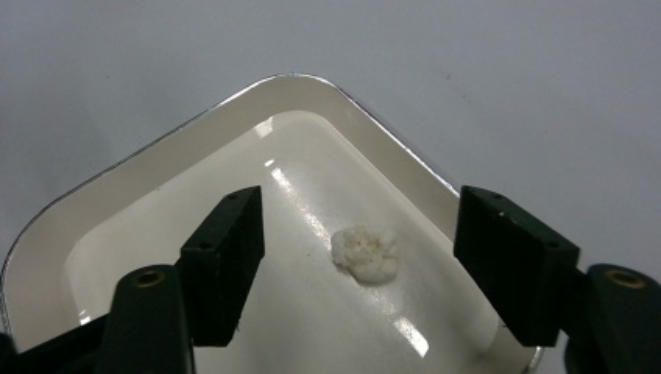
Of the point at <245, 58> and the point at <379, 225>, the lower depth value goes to the point at <379, 225>.
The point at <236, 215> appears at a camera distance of 7.8 centimeters.
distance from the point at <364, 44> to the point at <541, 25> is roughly 9.9 centimeters
